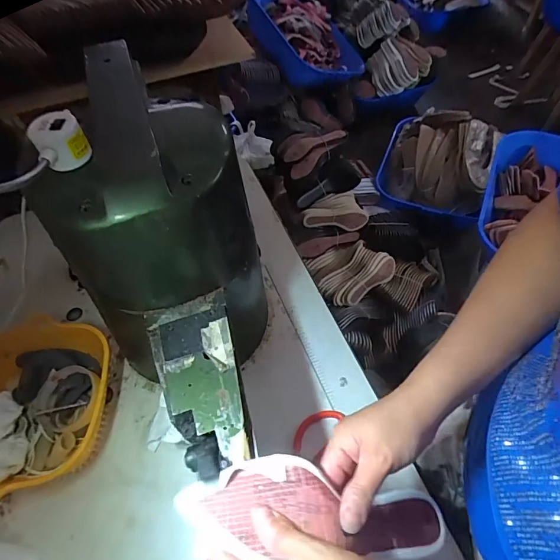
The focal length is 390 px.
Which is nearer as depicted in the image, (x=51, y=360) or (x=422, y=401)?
(x=422, y=401)

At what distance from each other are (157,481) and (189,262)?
0.288 metres

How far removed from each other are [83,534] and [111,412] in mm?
144

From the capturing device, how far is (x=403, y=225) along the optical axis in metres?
1.506

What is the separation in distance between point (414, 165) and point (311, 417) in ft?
4.796

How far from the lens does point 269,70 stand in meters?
2.033

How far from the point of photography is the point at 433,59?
7.115ft

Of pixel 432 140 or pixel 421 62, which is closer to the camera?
pixel 432 140

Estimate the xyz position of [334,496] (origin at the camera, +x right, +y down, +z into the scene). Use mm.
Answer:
(43, 170, 310)

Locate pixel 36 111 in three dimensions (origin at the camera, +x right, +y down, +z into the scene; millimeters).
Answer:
(-422, -292, 684)

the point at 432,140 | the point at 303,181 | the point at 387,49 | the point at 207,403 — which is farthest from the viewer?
the point at 387,49

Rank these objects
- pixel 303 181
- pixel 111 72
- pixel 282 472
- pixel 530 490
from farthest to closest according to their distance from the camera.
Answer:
pixel 303 181, pixel 111 72, pixel 282 472, pixel 530 490

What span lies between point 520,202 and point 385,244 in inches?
17.70

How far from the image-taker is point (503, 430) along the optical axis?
30.9cm

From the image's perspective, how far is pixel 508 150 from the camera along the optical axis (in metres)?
1.371

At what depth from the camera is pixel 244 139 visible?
5.319ft

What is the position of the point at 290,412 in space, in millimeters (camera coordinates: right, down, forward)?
(15, 190, 564)

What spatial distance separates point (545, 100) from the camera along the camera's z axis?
2.283 metres

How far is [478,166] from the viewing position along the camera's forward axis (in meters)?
1.602

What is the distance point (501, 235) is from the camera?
1.116 meters

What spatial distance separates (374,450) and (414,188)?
59.27 inches

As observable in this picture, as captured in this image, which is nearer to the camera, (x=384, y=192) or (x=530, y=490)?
(x=530, y=490)

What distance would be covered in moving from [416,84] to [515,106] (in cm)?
59.6
